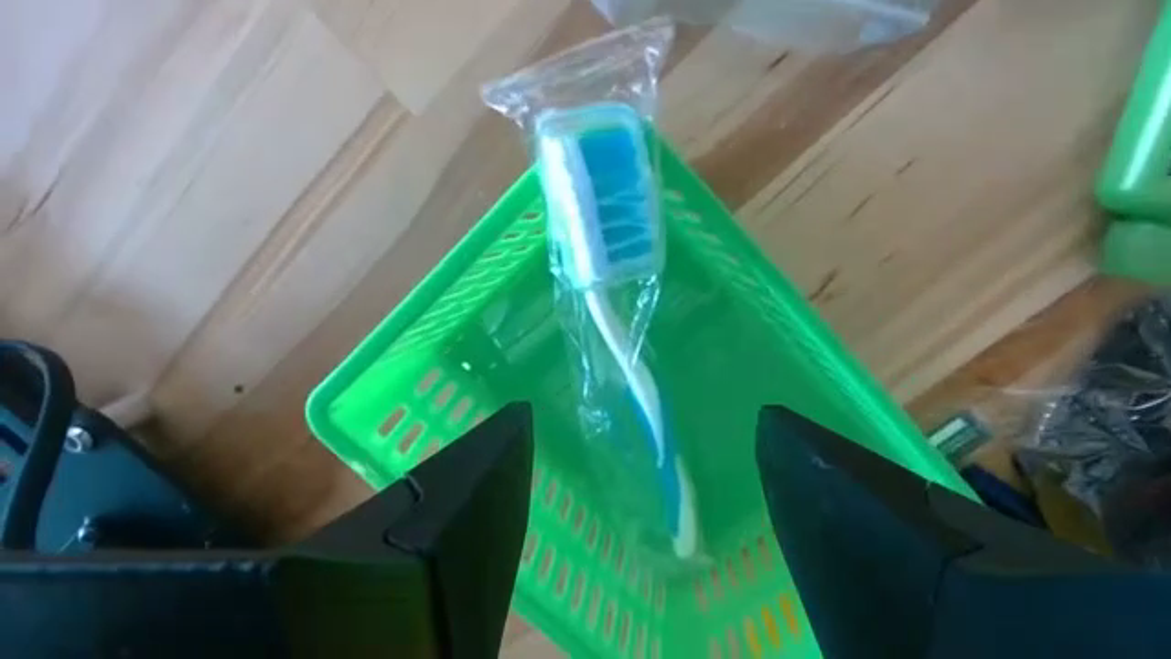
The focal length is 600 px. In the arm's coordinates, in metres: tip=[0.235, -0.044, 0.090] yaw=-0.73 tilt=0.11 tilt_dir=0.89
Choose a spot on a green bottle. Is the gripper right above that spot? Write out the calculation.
Green bottle: pixel (1137, 174)
Going straight down, the gripper lands at: (625, 343)
Error right in the image ~ 0.134 m
Error up in the image ~ 0.047 m
Image right, in the arm's axes = (cos(yaw), sin(yaw)) = (cos(-0.73), sin(-0.73)) = (0.745, -0.667)
Image up, in the arm's axes = (-sin(yaw), cos(yaw)) = (0.667, 0.745)
Move = error right * image right + error up * image up = 0.134 * (0.745, -0.667) + 0.047 * (0.667, 0.745) = (0.131, -0.054) m
Target = tip + move = (0.235, -0.044) + (0.131, -0.054) = (0.366, -0.098) m
Length of the move = sqrt(0.131**2 + (-0.054)**2) = 0.142 m
Lined up (within 0.02 m)? 0.142 >= 0.02, so no
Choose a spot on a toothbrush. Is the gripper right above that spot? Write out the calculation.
Toothbrush: pixel (595, 171)
Going straight down, the gripper lands at: (625, 343)
Error right in the image ~ -0.008 m
Error up in the image ~ 0.048 m
Image right, in the arm's axes = (cos(yaw), sin(yaw)) = (cos(-0.73), sin(-0.73)) = (0.745, -0.667)
Image up, in the arm's axes = (-sin(yaw), cos(yaw)) = (0.667, 0.745)
Move = error right * image right + error up * image up = -0.008 * (0.745, -0.667) + 0.048 * (0.667, 0.745) = (0.026, 0.041) m
Target = tip + move = (0.235, -0.044) + (0.026, 0.041) = (0.261, -0.003) m
Length of the move = sqrt(0.026**2 + 0.041**2) = 0.049 m
Lined up (within 0.02 m)? 0.049 >= 0.02, so no
